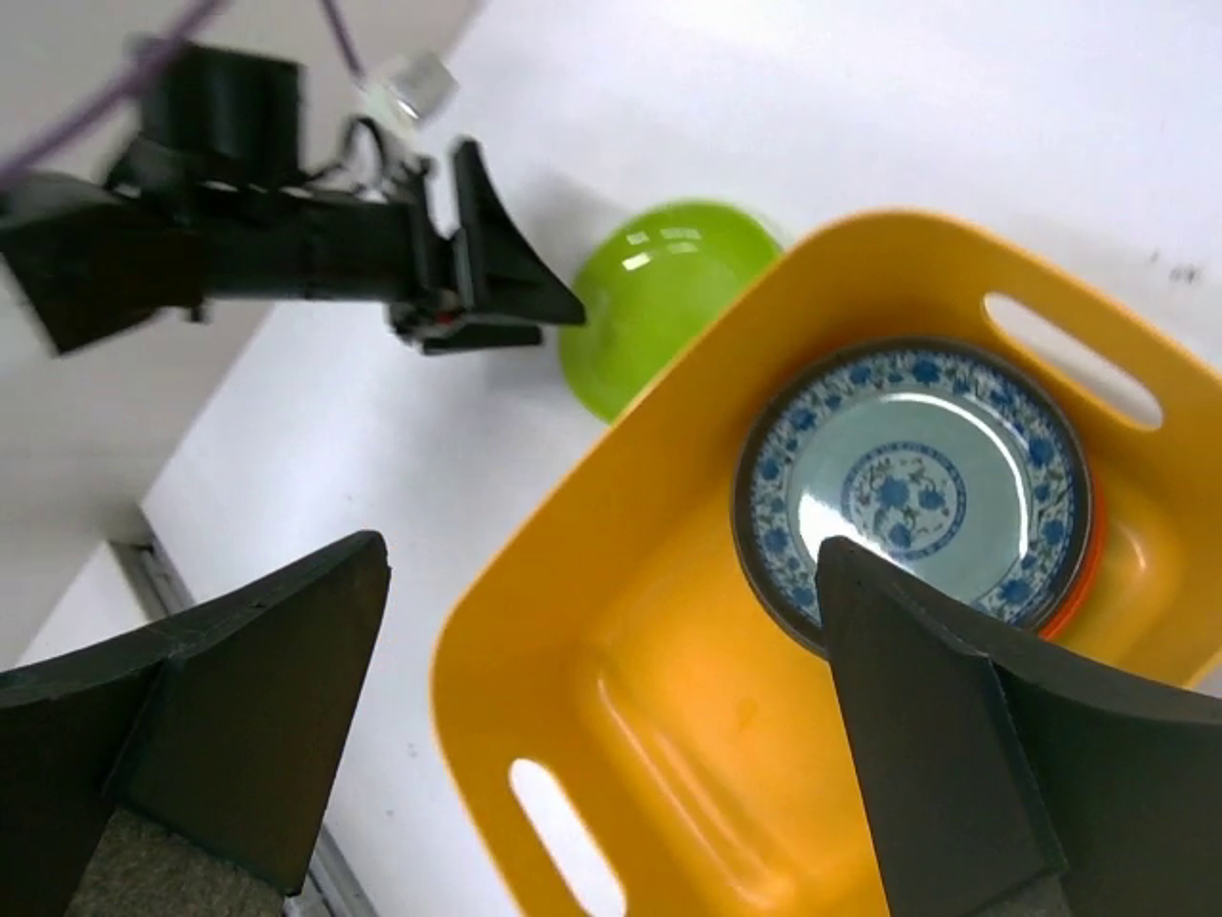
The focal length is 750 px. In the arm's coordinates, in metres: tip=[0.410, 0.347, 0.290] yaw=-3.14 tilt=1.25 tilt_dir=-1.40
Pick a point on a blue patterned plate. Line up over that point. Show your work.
Blue patterned plate: pixel (917, 488)
Where the gripper would land: (855, 652)
Error right in the image ≈ 0.041 m
Error up in the image ≈ 0.067 m
Image right, in the arm's axes = (cos(yaw), sin(yaw)) = (cos(-3.14), sin(-3.14)) = (-1.000, -0.002)
Image up, in the arm's axes = (-sin(yaw), cos(yaw)) = (0.002, -1.000)
Move = error right × image right + error up × image up = 0.041 × (-1.000, -0.002) + 0.067 × (0.002, -1.000) = (-0.041, -0.067) m
New position = tip + move = (0.410, 0.347) + (-0.041, -0.067) = (0.369, 0.280) m
Distance to move = √((-0.041)² + (-0.067)²) = 0.079 m
Lined up before moving (within 0.02 m)? 0.079 ≥ 0.02, so no
